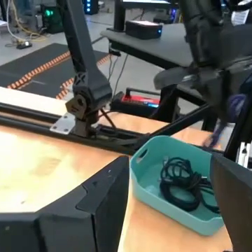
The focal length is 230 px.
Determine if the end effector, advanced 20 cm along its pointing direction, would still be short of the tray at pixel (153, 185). yes
